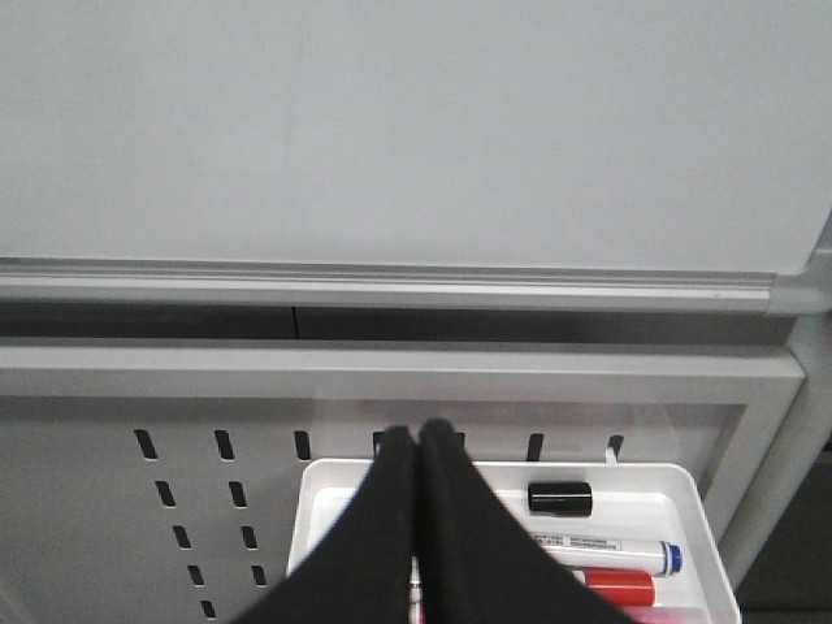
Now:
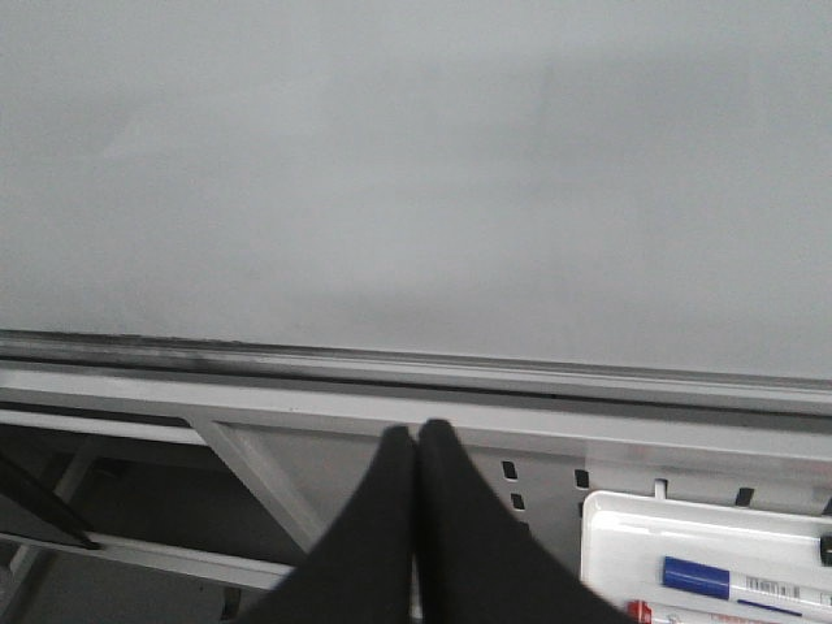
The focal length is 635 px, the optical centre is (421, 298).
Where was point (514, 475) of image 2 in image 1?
[230, 452]
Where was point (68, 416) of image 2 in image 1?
out of view
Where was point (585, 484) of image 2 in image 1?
[306, 452]
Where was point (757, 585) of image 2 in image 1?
hidden
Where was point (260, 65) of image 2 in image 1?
out of view
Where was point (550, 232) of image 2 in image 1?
[230, 77]
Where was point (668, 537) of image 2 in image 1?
hidden
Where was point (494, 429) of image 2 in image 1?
[198, 370]
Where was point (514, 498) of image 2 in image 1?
[233, 489]
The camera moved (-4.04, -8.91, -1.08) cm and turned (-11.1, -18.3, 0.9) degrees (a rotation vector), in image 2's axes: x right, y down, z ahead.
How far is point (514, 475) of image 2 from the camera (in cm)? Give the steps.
Same point in image 1: (230, 452)
Lens distortion: small
Without the rotation = (230, 452) rotated by (11.1, 18.3, -0.9) degrees = (442, 323)
Shift in y = 323 - 475 = -152 px
Pixels from centre = 323 - 298 = 25 px
Depth = (focal length × move down - pixels from centre × move ahead) / shift = (635 × (-8.91) - 25 × (-1.08)) / (-152) = (-5657.85 - (-27)) / (-152) = -5630.85 / (-152) = 37.0 cm
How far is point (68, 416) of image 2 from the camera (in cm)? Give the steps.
Same point in image 1: out of view, so can't triangulate
Estimated depth ≈ 44.7 cm
